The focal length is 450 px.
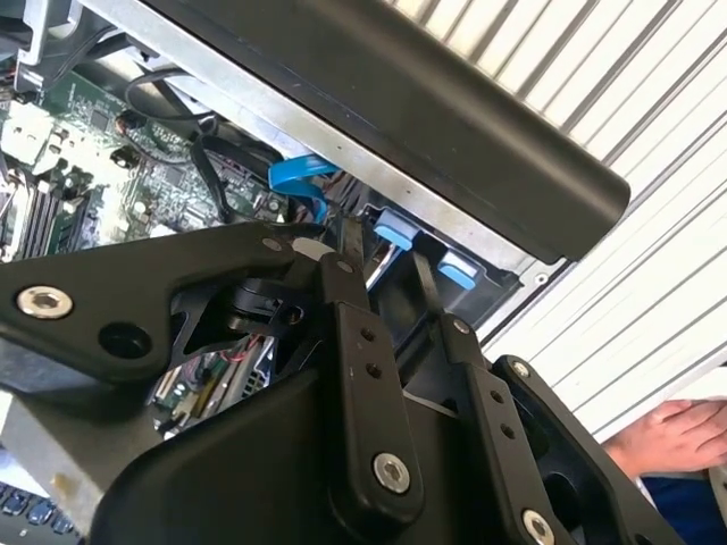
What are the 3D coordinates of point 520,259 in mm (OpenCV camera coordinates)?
(60, -4, 168)

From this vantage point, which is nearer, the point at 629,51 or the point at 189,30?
the point at 189,30

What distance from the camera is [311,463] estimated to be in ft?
0.229

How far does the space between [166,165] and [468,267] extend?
241mm

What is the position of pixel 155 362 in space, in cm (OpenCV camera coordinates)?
(-3.2, 1.4, 6.9)

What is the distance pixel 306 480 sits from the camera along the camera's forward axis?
0.219 ft

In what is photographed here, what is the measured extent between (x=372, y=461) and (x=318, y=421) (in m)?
0.014

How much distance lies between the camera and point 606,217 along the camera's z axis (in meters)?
0.157

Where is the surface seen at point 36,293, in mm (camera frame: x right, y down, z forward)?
(-49, 3, 68)

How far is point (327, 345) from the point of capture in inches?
3.67

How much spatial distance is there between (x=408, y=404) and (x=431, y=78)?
0.101m

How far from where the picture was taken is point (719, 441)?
552 millimetres

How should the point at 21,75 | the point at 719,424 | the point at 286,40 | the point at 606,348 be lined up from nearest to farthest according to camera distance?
the point at 286,40, the point at 21,75, the point at 606,348, the point at 719,424

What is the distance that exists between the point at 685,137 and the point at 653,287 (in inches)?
4.58

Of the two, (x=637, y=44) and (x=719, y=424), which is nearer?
(x=637, y=44)

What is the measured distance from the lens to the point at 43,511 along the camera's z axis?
358 millimetres

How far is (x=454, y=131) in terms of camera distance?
146 mm

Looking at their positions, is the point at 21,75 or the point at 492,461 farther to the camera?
the point at 21,75

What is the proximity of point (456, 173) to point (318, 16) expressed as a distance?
0.065 m

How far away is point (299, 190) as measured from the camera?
0.679 ft

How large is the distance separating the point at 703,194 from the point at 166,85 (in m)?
0.374

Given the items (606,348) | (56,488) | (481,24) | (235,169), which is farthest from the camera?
(606,348)

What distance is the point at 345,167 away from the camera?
0.156m
